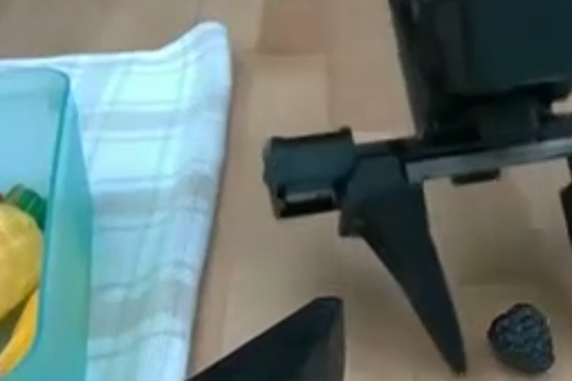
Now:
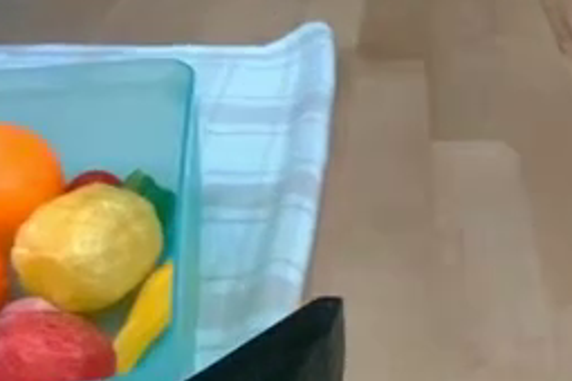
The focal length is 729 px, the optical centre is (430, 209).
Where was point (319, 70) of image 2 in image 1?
[214, 71]
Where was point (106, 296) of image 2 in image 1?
out of view
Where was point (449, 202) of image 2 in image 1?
hidden
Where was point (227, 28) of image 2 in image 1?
[121, 34]
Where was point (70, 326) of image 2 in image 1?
out of view
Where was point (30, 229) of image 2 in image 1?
out of view
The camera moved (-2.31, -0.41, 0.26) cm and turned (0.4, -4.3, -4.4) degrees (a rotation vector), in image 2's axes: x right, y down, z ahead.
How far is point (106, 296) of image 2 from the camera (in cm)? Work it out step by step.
In image 1: out of view, so can't triangulate
Estimated depth ≈ 28.0 cm
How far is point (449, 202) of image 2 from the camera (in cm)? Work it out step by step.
In image 1: hidden, so can't triangulate
Estimated depth ≈ 36.9 cm
